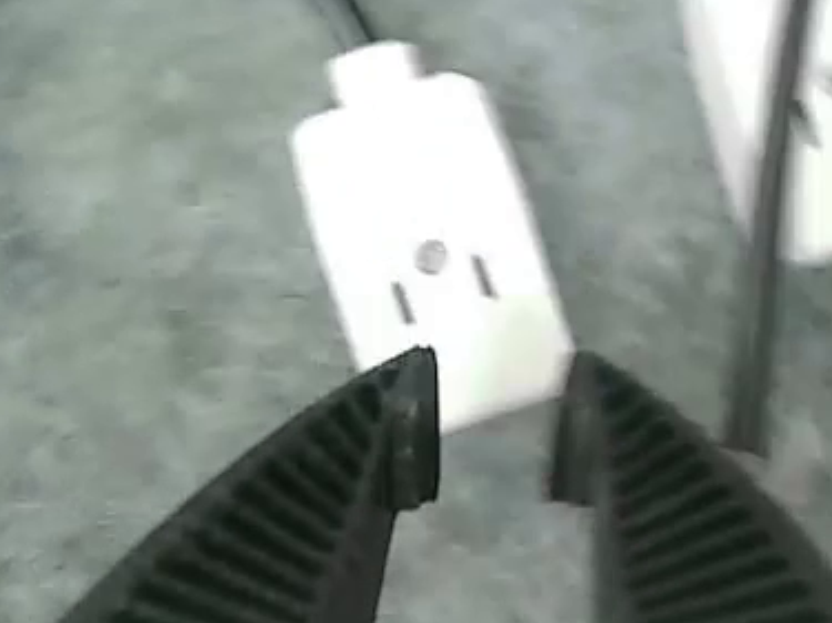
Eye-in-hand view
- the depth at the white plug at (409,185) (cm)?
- roughly 14.9 centimeters
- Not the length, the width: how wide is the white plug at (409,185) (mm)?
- roughly 32 millimeters
